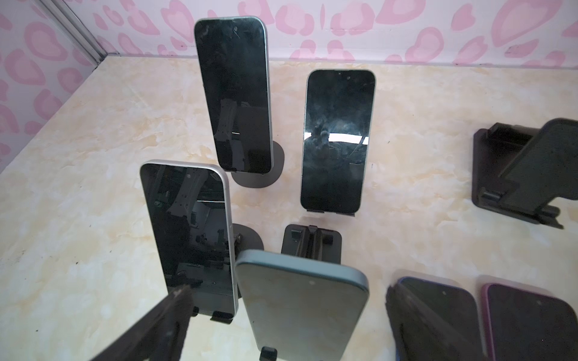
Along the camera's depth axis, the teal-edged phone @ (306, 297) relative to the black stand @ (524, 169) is closer.
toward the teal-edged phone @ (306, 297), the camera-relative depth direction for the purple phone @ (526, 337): closer
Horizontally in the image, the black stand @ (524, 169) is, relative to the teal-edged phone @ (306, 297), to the right.
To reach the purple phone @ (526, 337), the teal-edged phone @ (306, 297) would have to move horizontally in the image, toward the right.
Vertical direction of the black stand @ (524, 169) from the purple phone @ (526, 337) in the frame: up
